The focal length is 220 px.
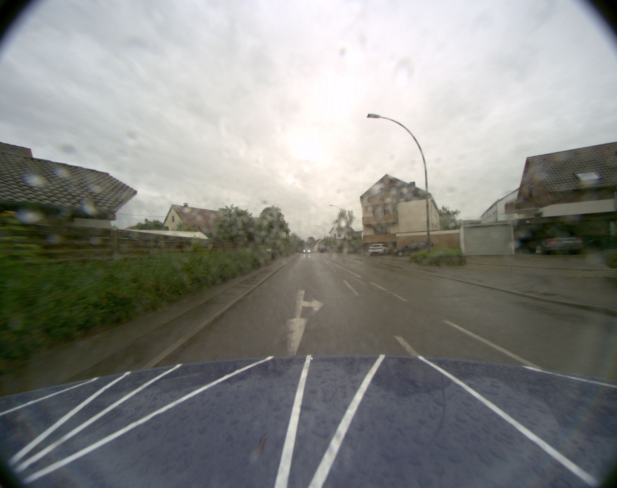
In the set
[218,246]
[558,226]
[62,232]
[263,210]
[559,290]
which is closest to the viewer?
[62,232]

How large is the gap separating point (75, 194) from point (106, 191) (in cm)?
130

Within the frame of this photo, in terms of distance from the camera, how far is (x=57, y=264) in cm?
404

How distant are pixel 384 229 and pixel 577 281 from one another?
24619 mm

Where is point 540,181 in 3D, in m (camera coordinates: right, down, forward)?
(19.69, -5.32, 18.37)

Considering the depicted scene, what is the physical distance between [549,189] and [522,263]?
10725 mm

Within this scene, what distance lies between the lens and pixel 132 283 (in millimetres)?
4751

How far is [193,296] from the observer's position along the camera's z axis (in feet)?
21.6

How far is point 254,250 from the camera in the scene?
52.5 ft

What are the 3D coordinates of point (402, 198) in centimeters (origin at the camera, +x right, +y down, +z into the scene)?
(1286, -626, 2975)

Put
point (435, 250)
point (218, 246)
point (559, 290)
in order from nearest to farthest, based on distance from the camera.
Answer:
1. point (559, 290)
2. point (218, 246)
3. point (435, 250)

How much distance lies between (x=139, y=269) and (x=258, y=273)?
24.0 feet

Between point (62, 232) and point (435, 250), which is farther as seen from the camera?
point (435, 250)

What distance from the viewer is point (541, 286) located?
6.93 metres

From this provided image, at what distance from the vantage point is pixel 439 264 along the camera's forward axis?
43.6 ft

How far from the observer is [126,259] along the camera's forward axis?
18.2 ft

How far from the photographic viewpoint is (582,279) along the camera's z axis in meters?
7.40

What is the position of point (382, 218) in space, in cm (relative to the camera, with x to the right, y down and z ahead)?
(1041, -360, 3038)

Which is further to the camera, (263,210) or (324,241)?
(324,241)

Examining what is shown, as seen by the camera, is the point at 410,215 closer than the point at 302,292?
No

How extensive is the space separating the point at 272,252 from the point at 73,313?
2224cm

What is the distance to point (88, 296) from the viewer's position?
141 inches

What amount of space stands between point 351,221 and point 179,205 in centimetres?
5059
